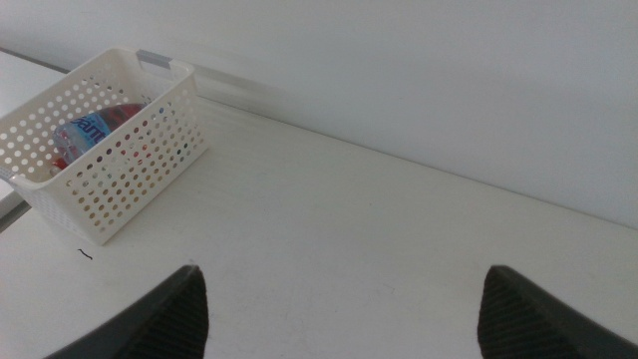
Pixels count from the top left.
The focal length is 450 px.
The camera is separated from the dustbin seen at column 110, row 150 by 56.3 centimetres.
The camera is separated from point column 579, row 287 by 52.8 centimetres.
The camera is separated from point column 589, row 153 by 53.6 centimetres.
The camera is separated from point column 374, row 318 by 52.8 centimetres.
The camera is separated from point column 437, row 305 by 53.2 centimetres.
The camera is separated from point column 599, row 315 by 50.1 centimetres.
